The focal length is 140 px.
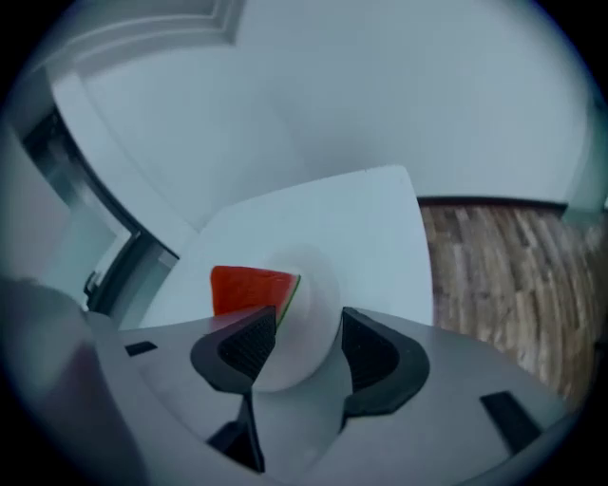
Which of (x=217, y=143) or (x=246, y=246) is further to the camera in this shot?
(x=217, y=143)

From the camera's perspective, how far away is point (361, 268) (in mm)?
130

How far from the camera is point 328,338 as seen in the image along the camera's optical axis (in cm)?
10.5

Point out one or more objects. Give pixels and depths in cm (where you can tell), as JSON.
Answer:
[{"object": "white plate", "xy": [314, 286], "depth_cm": 13.9}, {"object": "watermelon", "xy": [249, 289]}]

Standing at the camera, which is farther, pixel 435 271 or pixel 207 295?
pixel 435 271

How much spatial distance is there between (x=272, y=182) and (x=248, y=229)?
591 millimetres

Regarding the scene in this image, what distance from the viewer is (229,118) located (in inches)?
21.28

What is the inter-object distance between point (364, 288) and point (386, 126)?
979 mm

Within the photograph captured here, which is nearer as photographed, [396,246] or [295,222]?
[396,246]

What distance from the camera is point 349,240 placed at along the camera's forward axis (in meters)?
0.157

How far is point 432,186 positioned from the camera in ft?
2.592

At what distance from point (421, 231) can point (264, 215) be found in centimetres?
27.4

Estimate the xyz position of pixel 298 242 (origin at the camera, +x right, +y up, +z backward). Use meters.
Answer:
(-0.009, -0.004, -0.194)

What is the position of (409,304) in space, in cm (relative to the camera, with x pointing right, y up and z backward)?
(8.0, -5.0, -9.0)

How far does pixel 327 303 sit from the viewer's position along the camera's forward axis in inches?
4.78

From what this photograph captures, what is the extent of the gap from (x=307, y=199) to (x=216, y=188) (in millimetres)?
473

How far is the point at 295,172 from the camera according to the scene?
0.979 metres

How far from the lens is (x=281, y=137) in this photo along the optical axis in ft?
2.816
